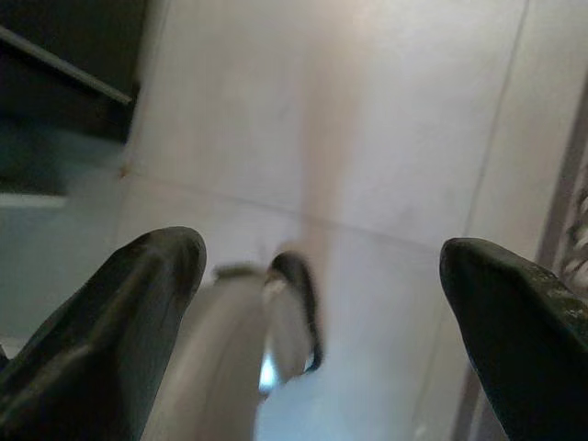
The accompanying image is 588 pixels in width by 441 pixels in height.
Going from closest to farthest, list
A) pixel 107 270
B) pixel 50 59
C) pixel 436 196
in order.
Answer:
pixel 107 270
pixel 50 59
pixel 436 196

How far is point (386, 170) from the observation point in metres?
0.64

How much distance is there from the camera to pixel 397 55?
2.146 feet

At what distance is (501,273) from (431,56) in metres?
0.68

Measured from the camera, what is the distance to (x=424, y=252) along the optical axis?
630 millimetres

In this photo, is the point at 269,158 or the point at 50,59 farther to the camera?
the point at 269,158

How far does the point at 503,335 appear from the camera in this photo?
74mm

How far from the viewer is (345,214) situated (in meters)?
0.64

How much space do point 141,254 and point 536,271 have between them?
0.08 meters

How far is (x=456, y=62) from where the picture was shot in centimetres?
65.4

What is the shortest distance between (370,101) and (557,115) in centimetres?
31.7

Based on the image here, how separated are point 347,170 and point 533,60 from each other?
1.238 feet

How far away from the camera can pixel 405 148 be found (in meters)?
0.64

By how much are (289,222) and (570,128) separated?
50.6cm

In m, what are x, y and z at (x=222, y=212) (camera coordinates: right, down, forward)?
(-0.124, -0.006, 0.649)

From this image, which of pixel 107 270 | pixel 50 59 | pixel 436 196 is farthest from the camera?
pixel 436 196

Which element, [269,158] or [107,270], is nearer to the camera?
[107,270]

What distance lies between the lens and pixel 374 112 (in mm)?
648

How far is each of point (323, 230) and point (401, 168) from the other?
6.71 inches

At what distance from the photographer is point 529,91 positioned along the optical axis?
2.092ft

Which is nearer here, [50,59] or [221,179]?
[50,59]

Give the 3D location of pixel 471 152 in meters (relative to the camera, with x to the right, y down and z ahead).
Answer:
(0.304, -0.109, 0.636)

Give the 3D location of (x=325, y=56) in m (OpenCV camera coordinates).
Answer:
(0.056, -0.284, 0.659)
